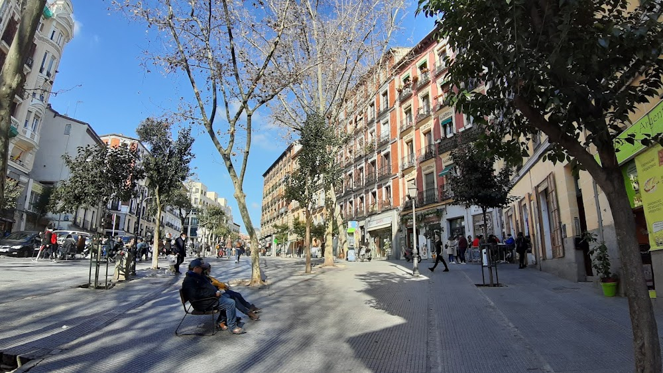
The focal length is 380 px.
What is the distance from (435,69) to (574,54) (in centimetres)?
2718

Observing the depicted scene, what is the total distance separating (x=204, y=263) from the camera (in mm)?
6203

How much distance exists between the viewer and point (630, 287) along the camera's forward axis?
304 centimetres

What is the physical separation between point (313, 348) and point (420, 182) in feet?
84.8

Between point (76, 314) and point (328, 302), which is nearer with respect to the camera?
point (76, 314)

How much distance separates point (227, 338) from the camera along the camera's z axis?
5328 millimetres

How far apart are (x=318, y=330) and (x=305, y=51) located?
16339mm

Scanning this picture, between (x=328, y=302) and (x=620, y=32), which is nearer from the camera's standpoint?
(x=620, y=32)

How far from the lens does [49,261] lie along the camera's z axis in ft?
59.1

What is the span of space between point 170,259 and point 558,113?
13.4 m

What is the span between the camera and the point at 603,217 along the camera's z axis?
337 inches

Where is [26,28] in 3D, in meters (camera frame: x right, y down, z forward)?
(-3.34, -1.73, 4.16)

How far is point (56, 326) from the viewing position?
545 centimetres

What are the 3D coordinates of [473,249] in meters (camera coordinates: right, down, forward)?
(7.74, 3.46, 20.73)

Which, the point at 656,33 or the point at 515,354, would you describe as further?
the point at 515,354

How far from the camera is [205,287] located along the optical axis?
5742 millimetres

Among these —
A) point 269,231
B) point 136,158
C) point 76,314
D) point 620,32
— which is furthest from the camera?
point 269,231

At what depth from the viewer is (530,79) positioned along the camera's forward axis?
3709mm

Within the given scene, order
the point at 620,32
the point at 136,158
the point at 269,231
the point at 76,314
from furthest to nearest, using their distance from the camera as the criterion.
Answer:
the point at 269,231 → the point at 136,158 → the point at 76,314 → the point at 620,32

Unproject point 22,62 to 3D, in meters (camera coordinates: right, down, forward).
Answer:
(-3.45, -1.38, 4.25)

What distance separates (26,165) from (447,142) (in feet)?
115

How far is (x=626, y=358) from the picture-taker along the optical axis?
402cm

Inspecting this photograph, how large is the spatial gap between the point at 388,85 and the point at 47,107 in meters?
34.1
